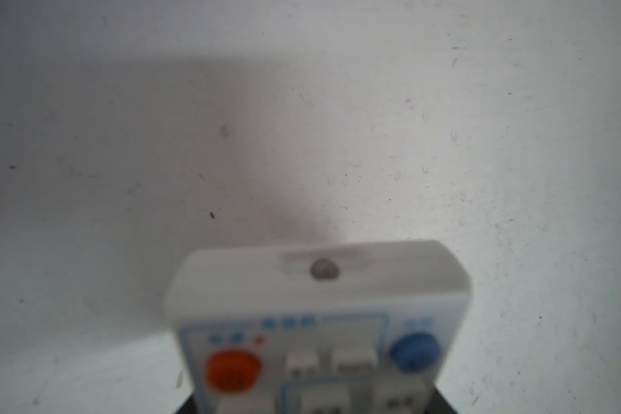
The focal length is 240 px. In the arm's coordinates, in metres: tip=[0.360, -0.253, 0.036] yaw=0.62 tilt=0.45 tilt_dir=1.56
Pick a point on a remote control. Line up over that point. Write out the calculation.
Remote control: at (299, 360)
Going straight down, the gripper lands at: (297, 301)
Error right in the picture ≈ -0.014 m
Error up in the picture ≈ 0.025 m, after correcting for the viewing angle (in raw pixels, the point is below the landing spot)
Picture right, in the arm's axes = (cos(yaw), sin(yaw)) = (cos(0.62), sin(0.62)) = (0.814, 0.581)
Picture up, in the arm's axes = (-sin(yaw), cos(yaw)) = (-0.581, 0.814)
Move = error right * picture right + error up * picture up = -0.014 * (0.814, 0.581) + 0.025 * (-0.581, 0.814) = (-0.026, 0.012) m
New position = tip + move = (0.360, -0.253) + (-0.026, 0.012) = (0.334, -0.241) m
Distance to move = sqrt((-0.026)^2 + 0.012^2) = 0.029 m
Lined up before moving (within 0.02 m)? 0.029 >= 0.02, so no
